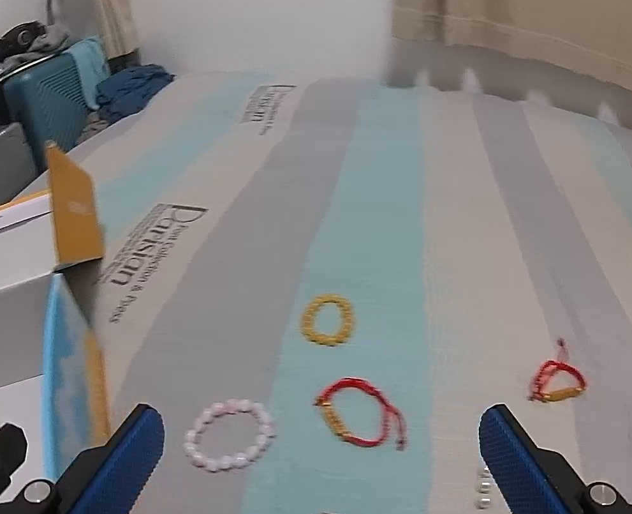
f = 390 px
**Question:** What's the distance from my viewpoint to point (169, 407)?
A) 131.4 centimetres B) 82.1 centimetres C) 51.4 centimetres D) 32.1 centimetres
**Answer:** D

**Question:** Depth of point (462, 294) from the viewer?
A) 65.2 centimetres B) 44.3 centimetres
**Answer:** B

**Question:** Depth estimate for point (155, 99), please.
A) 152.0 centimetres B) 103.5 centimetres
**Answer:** B

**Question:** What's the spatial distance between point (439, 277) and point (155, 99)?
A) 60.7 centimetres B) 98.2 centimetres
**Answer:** B

